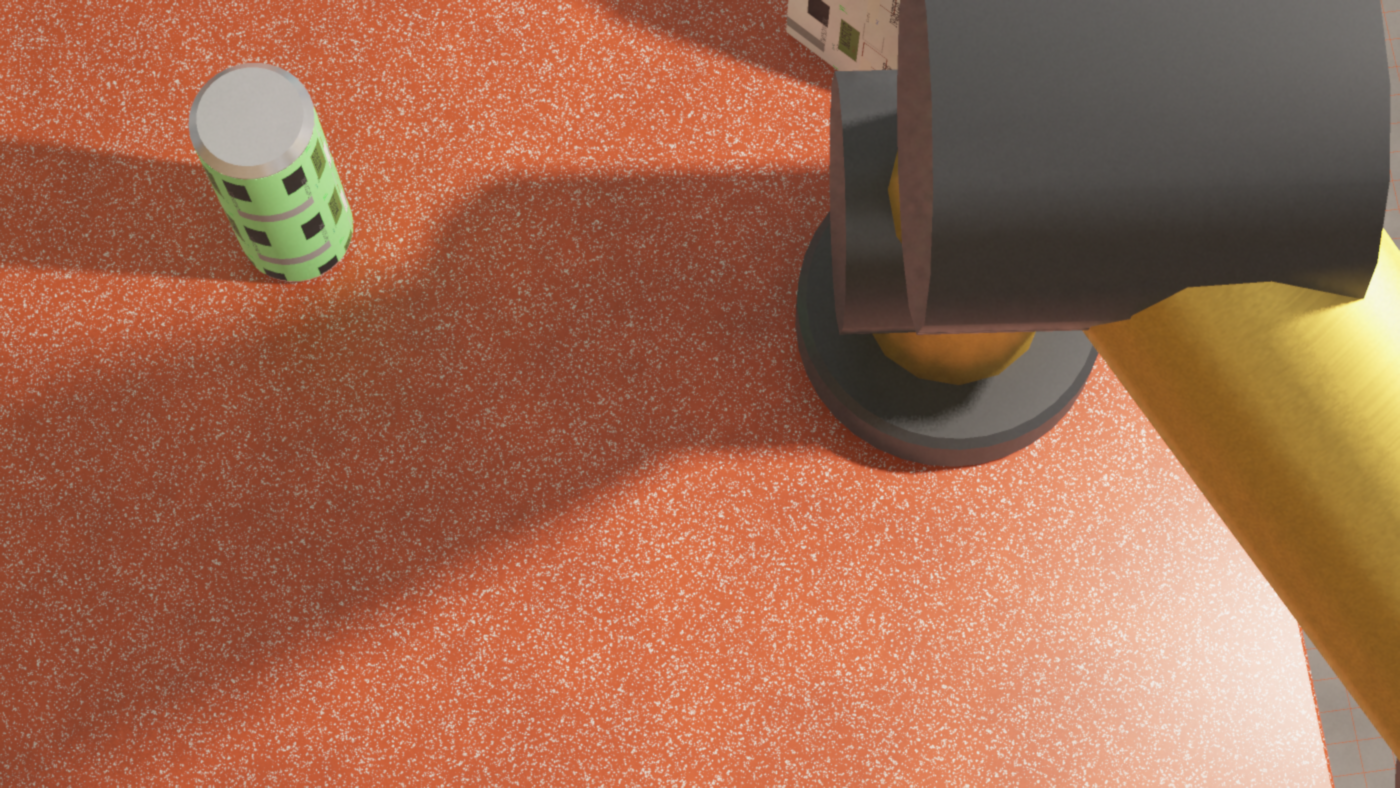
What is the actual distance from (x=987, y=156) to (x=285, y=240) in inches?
22.27

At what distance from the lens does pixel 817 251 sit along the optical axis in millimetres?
1181

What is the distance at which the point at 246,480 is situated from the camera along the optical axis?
3.890ft

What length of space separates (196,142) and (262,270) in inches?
4.88

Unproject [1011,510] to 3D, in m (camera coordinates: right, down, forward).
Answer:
(0.141, 0.053, 1.180)

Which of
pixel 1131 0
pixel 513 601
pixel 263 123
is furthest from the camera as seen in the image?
pixel 513 601

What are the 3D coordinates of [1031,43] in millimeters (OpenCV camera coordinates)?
(84, -88, 658)

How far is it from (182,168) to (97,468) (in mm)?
150

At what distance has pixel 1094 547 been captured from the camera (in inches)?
46.26

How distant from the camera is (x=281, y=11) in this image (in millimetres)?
1256

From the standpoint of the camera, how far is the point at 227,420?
1194 millimetres

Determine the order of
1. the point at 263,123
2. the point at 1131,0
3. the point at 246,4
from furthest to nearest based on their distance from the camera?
the point at 246,4
the point at 263,123
the point at 1131,0

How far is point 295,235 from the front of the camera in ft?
3.797

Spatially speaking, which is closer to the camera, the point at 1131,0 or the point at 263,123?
the point at 1131,0

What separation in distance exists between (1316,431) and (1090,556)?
1.606 ft

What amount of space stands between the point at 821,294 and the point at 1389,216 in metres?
1.010

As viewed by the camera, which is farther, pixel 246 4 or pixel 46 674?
pixel 246 4

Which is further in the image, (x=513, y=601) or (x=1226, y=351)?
(x=513, y=601)

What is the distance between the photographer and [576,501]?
3.878 feet

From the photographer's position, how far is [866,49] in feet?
3.942

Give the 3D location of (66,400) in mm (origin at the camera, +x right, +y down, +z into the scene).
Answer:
(-291, 3, 1197)

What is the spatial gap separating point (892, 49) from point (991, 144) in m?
0.534

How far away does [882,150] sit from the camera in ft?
3.317
